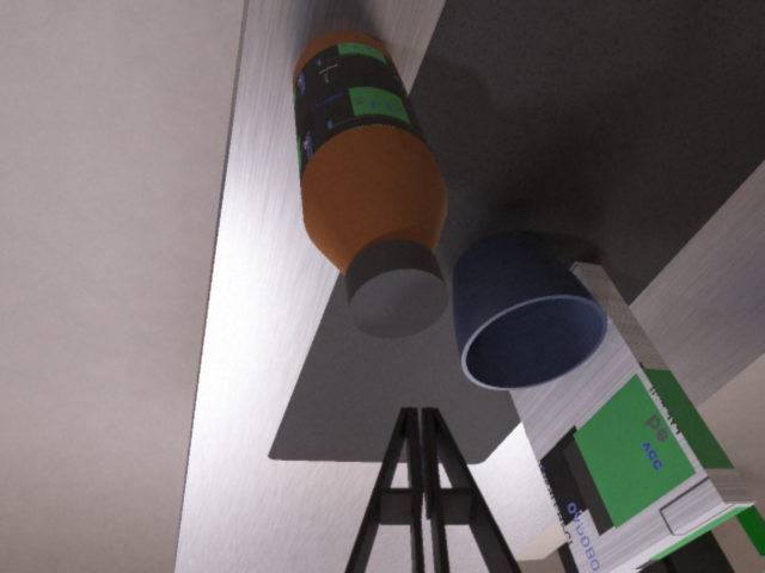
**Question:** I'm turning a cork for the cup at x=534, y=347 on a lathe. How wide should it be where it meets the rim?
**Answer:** 3.4 inches

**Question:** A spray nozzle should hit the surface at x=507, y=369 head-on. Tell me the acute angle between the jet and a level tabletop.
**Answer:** 6°

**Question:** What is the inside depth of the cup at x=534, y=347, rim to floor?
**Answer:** 2.5 inches

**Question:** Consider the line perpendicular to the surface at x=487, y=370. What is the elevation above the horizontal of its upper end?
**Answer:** 5°

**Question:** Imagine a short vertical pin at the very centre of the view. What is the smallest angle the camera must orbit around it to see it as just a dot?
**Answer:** 46°

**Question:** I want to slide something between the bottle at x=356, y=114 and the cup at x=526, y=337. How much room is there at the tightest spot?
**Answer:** 3.9 inches

